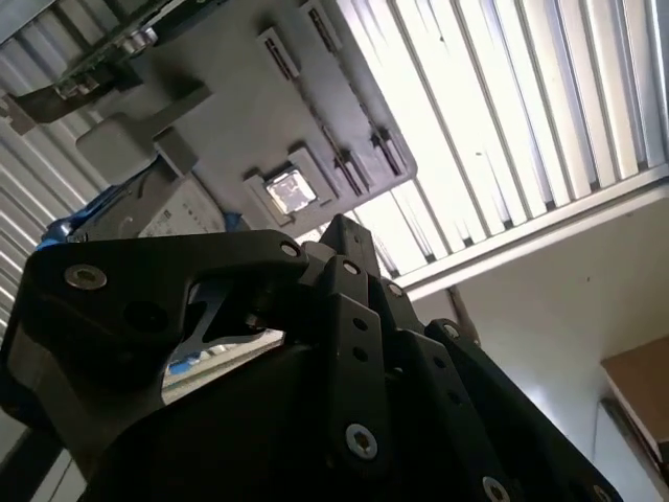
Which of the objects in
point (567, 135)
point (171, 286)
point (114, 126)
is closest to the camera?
point (171, 286)

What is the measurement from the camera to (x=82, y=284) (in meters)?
0.07

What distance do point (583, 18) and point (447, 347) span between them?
312mm

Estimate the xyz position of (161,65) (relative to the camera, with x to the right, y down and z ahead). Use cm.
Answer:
(-13.2, -14.2, 31.5)

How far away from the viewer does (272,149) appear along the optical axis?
0.35 meters

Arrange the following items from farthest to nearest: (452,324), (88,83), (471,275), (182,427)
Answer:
1. (471,275)
2. (88,83)
3. (452,324)
4. (182,427)

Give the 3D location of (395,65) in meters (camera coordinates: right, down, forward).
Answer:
(0.048, -0.143, 0.318)

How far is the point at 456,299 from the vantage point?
0.64 m

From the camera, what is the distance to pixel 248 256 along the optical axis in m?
0.10

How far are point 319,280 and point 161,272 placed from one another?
44mm

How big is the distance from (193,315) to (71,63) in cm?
32.9

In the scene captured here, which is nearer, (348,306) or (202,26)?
(348,306)

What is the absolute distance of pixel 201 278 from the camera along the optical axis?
8.7cm

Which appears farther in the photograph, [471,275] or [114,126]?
[471,275]

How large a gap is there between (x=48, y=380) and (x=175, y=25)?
23.4cm

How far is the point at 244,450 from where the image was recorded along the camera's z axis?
0.06m

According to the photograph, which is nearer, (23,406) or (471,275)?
(23,406)

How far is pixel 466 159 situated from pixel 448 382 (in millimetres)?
306

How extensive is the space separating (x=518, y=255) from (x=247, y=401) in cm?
39.1

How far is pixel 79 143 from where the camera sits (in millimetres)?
208

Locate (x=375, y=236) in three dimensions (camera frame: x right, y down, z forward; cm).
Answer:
(4.0, -1.3, 40.0)

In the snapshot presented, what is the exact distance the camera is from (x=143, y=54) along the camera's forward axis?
0.31 metres

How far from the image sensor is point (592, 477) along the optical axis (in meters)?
0.08
